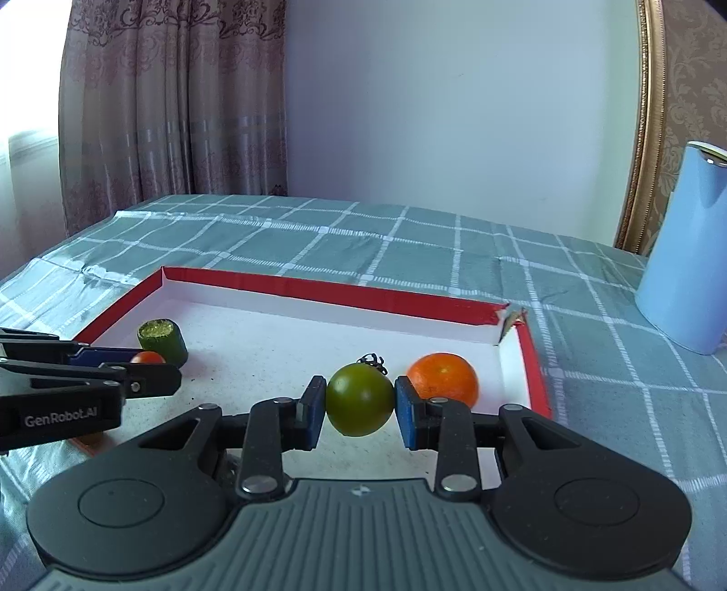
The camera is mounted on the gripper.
[request] Locate the green tomato with one point.
[reply] (360, 399)
[request] Estimate the distance that separates the spot at (183, 216) and the spot at (286, 68).
[reply] Approx. 956mm
[request] Report the point-to-point distance between the orange at pixel (448, 376) and the spot at (370, 89).
[reply] Approx. 1107mm
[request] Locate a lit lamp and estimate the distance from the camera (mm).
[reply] Not in frame
